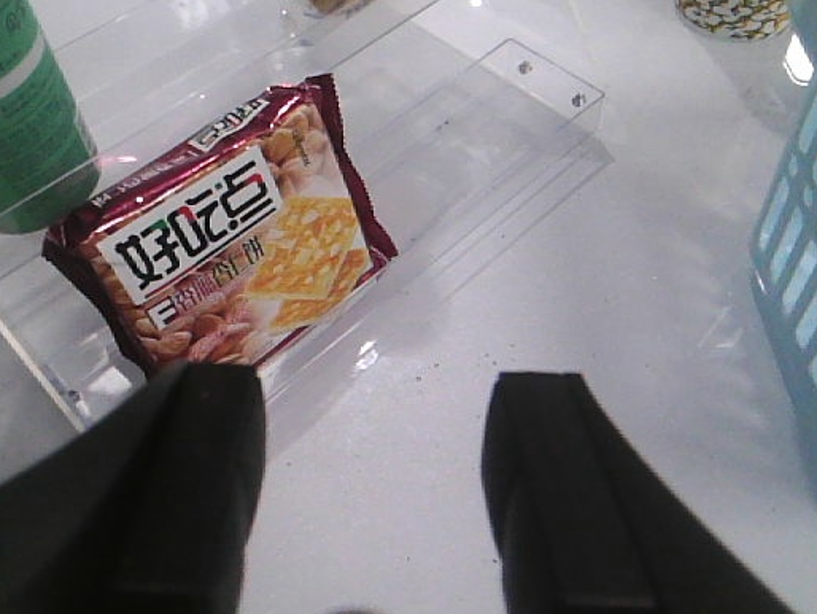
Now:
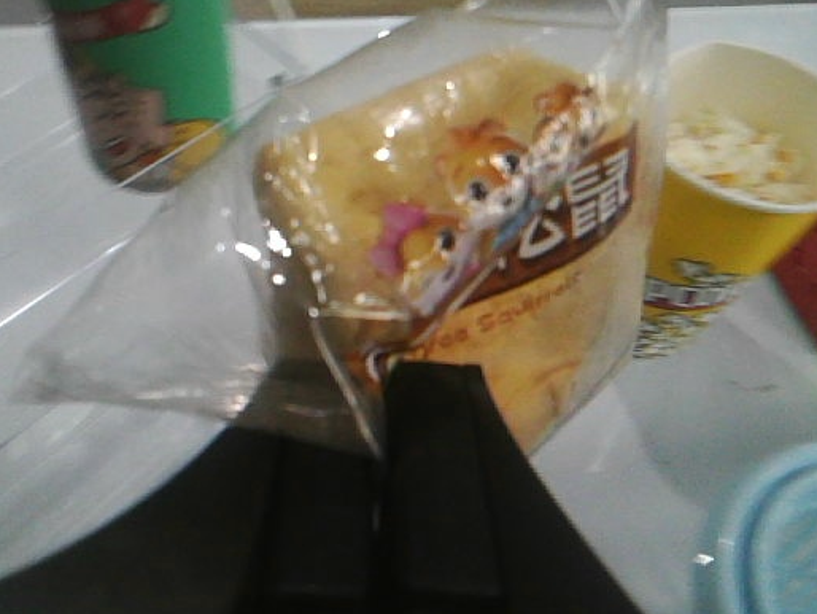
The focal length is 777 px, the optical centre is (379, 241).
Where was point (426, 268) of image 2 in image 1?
out of view
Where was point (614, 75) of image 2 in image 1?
out of view
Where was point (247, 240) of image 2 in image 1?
out of view
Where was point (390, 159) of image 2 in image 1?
out of view
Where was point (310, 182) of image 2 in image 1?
out of view
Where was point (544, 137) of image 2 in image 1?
out of view
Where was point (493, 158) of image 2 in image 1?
out of view
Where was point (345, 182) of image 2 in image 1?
out of view
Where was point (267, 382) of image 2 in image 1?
on the gripper
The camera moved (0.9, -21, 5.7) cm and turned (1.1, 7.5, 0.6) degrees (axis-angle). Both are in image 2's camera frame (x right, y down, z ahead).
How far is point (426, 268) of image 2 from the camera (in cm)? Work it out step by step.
Match in image 1: out of view, so can't triangulate
Depth ≈ 12.0 cm
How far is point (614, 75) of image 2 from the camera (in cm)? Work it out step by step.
Match in image 1: out of view, so can't triangulate
Depth ≈ 15.3 cm
